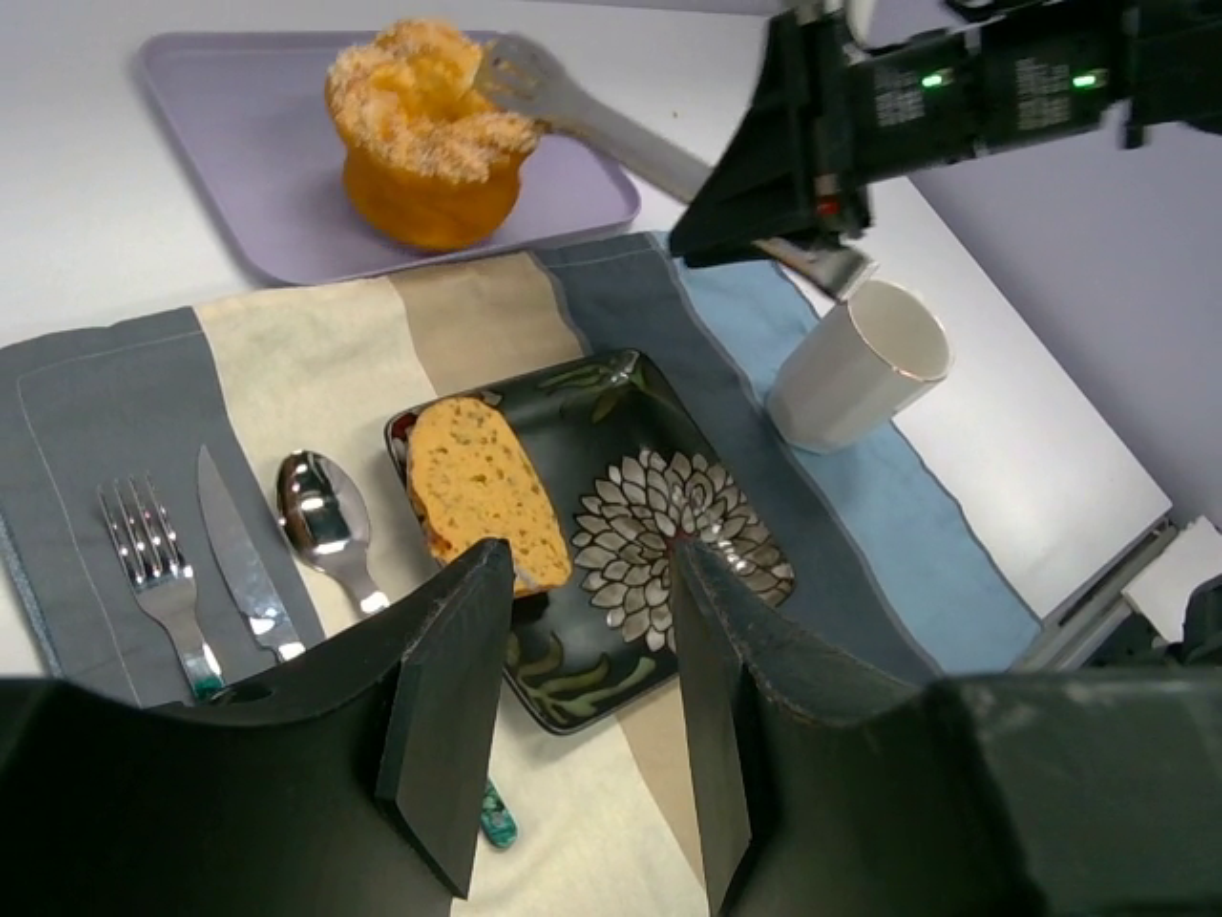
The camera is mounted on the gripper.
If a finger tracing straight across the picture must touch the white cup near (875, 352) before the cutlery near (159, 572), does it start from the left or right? right
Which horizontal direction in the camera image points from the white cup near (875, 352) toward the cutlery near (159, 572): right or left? left
